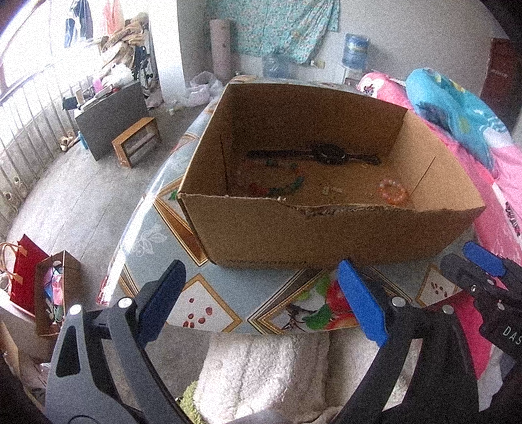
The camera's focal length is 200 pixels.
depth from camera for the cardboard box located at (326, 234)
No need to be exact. 138 mm
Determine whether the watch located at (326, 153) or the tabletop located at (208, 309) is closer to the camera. the tabletop
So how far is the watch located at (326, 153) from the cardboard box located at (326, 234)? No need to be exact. 199 mm
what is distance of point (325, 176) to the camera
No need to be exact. 285 mm
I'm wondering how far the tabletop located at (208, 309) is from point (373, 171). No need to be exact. 316 mm
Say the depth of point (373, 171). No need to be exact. 298 mm
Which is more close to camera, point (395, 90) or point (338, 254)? point (338, 254)
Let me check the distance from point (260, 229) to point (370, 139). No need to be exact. 288 mm
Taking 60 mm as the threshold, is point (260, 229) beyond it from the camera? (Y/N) Y
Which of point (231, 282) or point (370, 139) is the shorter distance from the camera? point (231, 282)
